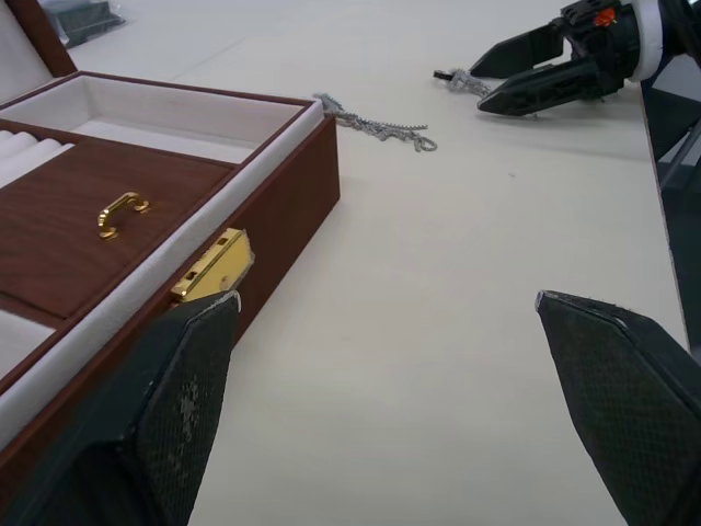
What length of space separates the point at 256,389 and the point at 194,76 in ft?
1.142

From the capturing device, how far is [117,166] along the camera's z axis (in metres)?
0.166

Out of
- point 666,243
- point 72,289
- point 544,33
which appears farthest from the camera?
point 544,33

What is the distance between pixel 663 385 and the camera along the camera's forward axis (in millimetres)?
62

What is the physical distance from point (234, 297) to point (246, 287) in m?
0.075

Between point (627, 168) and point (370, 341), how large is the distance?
0.197 meters

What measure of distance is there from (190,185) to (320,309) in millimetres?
73

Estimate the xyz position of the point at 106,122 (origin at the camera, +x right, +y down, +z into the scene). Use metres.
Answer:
(-0.152, -0.087, 0.263)

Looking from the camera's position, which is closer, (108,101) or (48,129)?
(48,129)

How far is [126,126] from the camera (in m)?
0.260

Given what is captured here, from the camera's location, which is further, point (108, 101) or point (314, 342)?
point (108, 101)

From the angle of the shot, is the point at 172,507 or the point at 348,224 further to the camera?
the point at 348,224

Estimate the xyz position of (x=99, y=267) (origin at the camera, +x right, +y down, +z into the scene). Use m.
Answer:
(-0.073, 0.001, 0.123)

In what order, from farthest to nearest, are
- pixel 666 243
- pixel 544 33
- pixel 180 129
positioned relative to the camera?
pixel 544 33, pixel 180 129, pixel 666 243

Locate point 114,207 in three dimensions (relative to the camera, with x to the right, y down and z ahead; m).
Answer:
(-0.075, -0.017, 0.135)

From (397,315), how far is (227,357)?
0.101 m

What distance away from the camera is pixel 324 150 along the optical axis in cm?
21.1

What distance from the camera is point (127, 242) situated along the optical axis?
13.1 cm

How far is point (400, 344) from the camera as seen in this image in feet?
0.558

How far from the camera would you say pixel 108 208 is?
0.440 feet

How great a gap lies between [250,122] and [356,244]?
85mm

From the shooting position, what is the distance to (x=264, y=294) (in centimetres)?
18.5

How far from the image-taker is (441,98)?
1.118 ft
